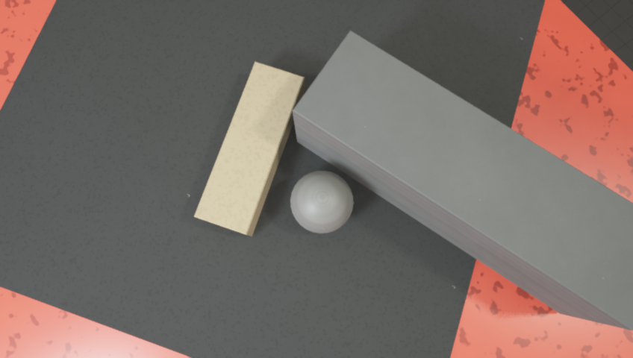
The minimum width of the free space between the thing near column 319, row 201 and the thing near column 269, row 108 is 19 millimeters.
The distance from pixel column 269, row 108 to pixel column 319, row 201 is 79 millimeters.
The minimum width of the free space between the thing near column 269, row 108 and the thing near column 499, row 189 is 8 millimeters.
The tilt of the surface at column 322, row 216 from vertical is 56°.
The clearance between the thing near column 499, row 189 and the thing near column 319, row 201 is 9 millimeters.
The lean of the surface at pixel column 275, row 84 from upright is 90°.
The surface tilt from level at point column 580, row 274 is 0°.
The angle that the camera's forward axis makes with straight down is 11°.
